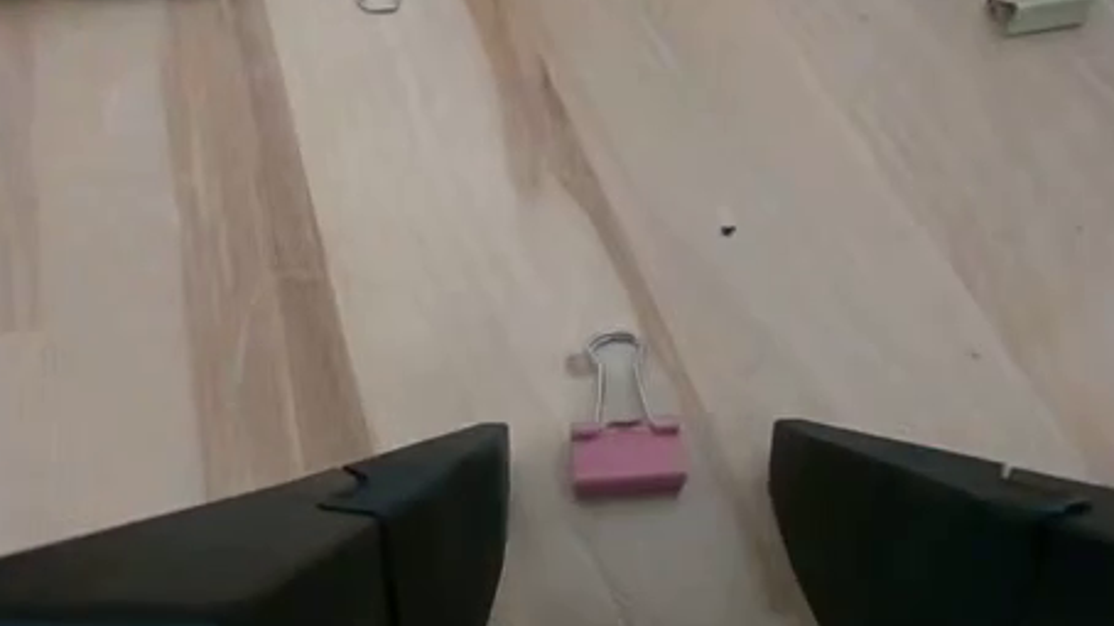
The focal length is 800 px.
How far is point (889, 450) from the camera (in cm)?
8.6
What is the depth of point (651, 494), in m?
0.112
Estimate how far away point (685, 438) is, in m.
0.115
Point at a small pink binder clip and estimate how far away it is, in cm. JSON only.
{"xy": [626, 452], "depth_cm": 11.4}
